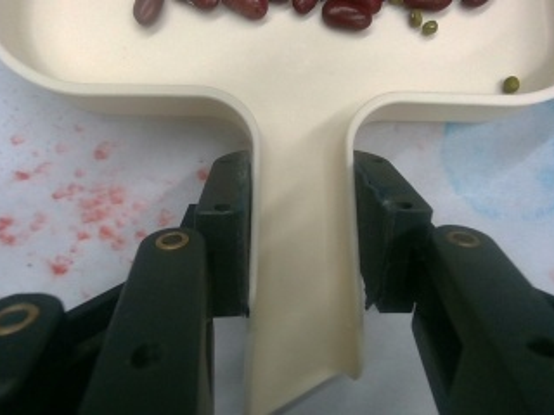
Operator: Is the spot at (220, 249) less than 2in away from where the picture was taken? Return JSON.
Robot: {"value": false}
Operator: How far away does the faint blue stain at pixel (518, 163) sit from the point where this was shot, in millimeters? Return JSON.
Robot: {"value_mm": 121}
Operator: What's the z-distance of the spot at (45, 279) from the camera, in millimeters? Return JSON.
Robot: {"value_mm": 111}
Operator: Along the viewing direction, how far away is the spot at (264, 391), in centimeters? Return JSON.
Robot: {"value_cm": 9.5}
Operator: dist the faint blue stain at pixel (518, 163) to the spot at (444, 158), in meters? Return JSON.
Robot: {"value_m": 0.025}
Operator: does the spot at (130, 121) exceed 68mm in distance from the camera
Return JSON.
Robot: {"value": true}
